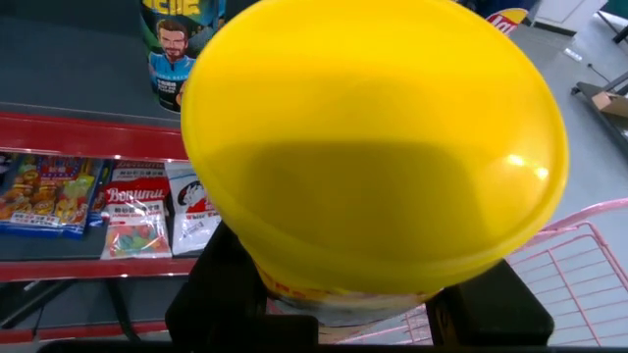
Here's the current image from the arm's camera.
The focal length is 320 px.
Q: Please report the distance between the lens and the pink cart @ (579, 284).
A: 65.5 in
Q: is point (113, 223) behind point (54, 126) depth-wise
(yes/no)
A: Yes
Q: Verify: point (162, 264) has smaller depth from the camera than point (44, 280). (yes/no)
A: Yes
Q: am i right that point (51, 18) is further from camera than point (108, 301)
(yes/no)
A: No
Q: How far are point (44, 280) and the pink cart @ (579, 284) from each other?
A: 89.3 in
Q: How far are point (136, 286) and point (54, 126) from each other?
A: 31.7 in
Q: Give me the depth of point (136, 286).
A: 38.2 in
